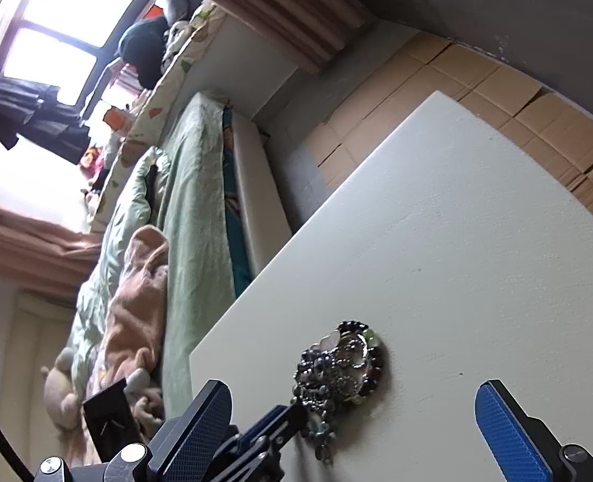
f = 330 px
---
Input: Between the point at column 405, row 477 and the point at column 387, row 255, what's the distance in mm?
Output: roughly 148 mm
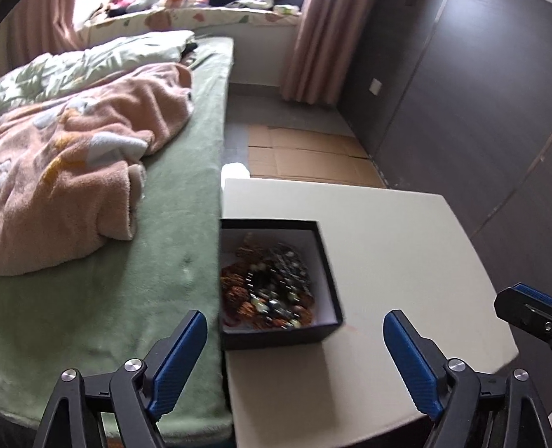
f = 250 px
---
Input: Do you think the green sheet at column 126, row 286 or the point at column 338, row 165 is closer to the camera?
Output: the green sheet at column 126, row 286
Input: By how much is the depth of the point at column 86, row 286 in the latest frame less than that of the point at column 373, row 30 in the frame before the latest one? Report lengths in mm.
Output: 1121 mm
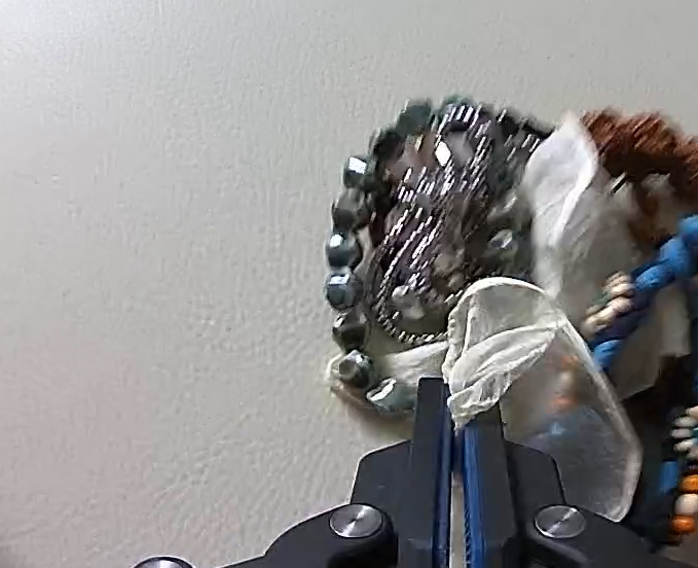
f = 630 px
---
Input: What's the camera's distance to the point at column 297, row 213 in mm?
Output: roughly 157 mm
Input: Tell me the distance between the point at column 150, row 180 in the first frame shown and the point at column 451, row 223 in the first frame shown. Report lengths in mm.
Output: roughly 974 mm
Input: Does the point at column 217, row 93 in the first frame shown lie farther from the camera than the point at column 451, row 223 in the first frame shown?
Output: yep
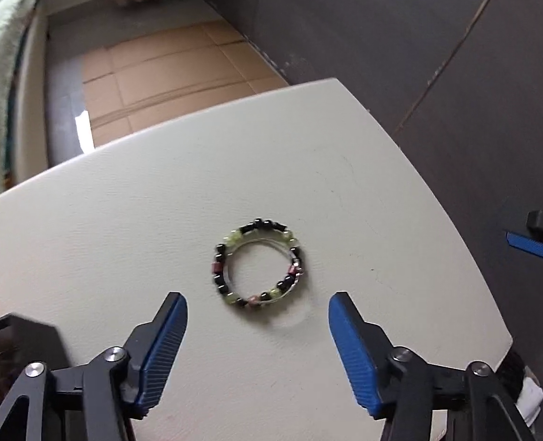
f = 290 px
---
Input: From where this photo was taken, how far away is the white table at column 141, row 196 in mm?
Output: roughly 203 mm
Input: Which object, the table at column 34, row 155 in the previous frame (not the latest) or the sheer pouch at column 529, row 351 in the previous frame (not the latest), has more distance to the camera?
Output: the table
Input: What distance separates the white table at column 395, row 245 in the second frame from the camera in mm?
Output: roughly 342 mm
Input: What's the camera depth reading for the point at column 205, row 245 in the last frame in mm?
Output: roughly 198 mm
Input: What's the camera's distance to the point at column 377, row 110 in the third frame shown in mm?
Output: roughly 170 mm
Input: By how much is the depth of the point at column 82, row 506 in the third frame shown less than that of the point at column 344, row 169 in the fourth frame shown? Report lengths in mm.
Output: 122 mm
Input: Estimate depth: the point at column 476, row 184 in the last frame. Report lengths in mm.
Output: roughly 505 mm
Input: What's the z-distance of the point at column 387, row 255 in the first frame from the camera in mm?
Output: roughly 225 mm
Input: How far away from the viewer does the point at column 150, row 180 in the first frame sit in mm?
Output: roughly 966 mm
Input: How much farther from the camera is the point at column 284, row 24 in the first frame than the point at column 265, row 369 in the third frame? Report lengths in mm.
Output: 1099 mm
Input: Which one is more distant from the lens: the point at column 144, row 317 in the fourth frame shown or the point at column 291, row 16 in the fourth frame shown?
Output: the point at column 291, row 16 in the fourth frame shown
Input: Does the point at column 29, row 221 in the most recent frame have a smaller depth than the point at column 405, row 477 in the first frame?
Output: nope
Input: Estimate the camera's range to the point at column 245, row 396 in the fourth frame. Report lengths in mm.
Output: roughly 160 mm
